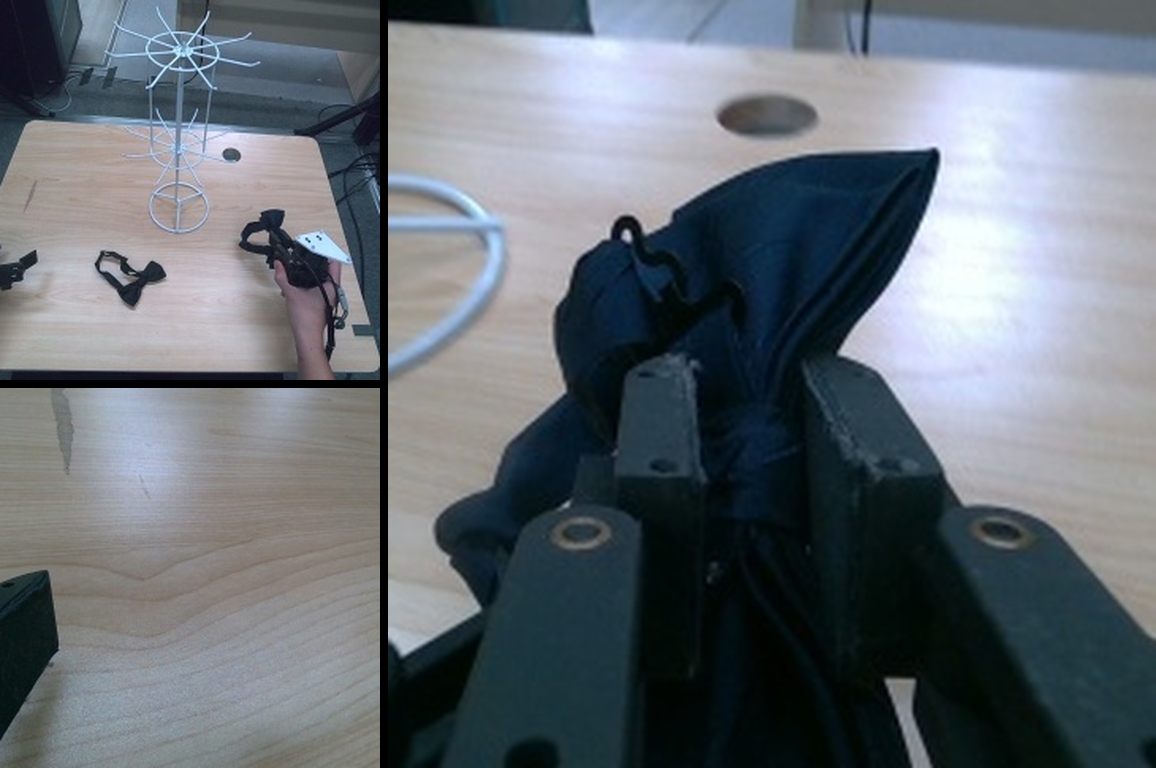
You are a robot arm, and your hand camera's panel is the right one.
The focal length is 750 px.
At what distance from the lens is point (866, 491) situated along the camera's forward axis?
7.7 centimetres

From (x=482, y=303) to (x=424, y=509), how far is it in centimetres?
8.7

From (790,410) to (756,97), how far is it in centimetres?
31.5

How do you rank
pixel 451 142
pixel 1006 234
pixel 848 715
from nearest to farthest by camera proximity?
pixel 848 715 → pixel 1006 234 → pixel 451 142

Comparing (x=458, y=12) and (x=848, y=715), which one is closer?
(x=848, y=715)

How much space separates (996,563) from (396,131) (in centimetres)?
37.1

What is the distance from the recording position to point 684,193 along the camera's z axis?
12.26 inches

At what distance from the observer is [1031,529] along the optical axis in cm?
7.6

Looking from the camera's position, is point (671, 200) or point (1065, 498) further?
point (671, 200)

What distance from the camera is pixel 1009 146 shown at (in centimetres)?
35.1

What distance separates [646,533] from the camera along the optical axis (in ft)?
0.250

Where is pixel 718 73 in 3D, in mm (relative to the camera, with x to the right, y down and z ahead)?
(-30, -168, 401)

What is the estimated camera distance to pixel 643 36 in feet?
6.984

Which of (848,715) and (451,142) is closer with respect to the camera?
(848,715)

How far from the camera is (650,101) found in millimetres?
374

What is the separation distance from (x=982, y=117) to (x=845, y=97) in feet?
0.221

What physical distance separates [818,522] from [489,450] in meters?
0.147

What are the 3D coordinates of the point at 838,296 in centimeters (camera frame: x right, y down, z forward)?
(1.0, -1.3, 11.4)

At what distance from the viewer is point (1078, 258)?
0.948ft

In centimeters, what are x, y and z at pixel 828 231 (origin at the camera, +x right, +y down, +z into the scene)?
(0.8, -2.4, 11.9)

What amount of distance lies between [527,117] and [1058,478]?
293 mm

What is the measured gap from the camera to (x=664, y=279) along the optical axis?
12.3cm

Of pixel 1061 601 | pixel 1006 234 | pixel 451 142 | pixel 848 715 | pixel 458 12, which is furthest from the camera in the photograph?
pixel 458 12
